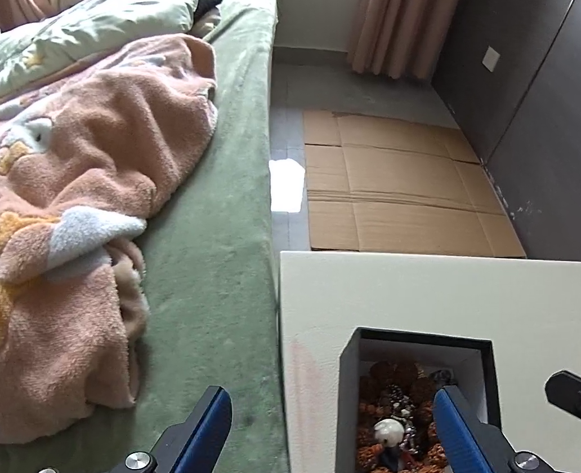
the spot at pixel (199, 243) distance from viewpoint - 0.314 meters.
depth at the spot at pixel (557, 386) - 0.130 meters.
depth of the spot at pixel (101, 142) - 0.315 meters.
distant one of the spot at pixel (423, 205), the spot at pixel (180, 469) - The spot at pixel (423, 205).
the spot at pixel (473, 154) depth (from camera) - 1.216 meters.
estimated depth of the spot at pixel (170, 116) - 0.360 meters.
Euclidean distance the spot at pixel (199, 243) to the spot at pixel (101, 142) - 0.158 meters.
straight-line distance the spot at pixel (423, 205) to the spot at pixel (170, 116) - 0.835 meters.
